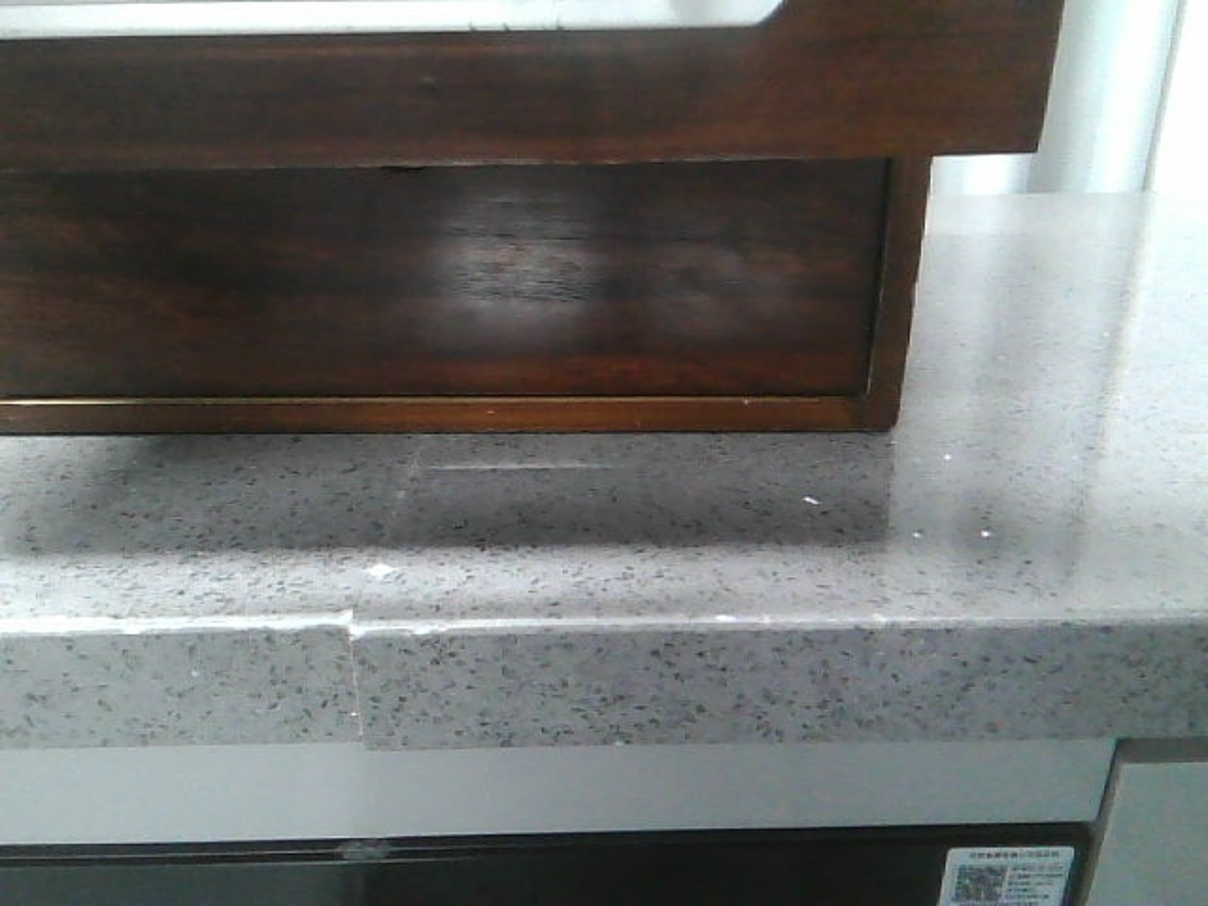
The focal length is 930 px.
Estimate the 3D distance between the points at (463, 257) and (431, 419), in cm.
6.1
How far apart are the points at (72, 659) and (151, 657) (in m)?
0.02
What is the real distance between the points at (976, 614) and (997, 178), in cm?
69.0
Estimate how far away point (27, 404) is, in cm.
34.5
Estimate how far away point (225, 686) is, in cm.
24.6
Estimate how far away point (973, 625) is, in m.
0.24
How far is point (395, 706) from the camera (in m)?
0.24
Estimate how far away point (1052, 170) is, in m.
0.88
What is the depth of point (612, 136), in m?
0.21
